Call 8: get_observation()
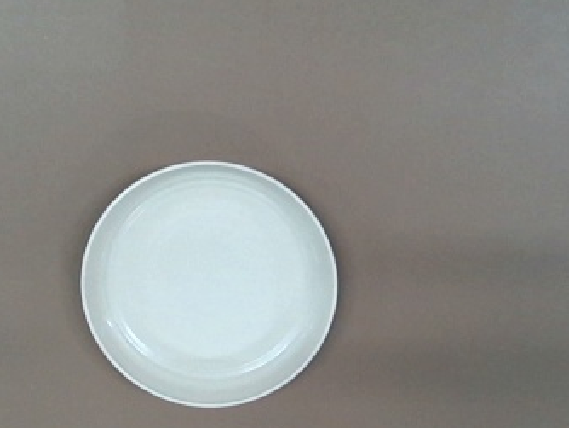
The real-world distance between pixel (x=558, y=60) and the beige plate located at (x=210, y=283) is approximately 31.2 cm.
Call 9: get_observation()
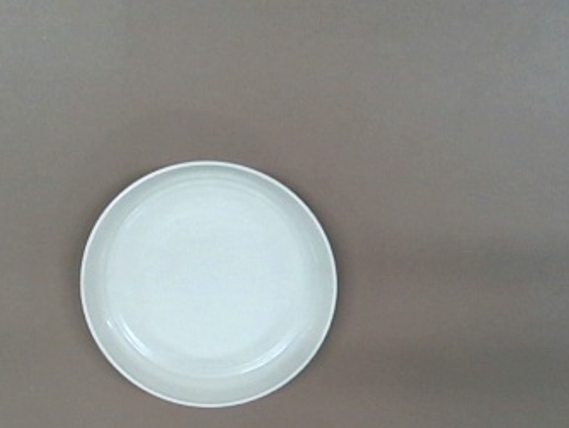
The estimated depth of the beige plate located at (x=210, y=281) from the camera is 52.3 cm.
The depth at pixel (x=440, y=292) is 54.1 cm.
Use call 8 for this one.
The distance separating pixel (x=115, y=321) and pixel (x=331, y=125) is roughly 22.8 cm.
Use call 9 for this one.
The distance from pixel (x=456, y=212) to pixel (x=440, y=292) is 6.6 cm.
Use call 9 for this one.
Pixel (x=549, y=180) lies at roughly 53.1 cm from the camera.
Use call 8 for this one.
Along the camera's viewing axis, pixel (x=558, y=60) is 51.6 cm out.
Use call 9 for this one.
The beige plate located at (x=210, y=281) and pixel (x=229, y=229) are 4.6 cm apart.
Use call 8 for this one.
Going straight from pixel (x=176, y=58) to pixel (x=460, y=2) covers 21.1 cm.
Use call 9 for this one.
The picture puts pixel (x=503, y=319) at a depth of 54.9 cm.
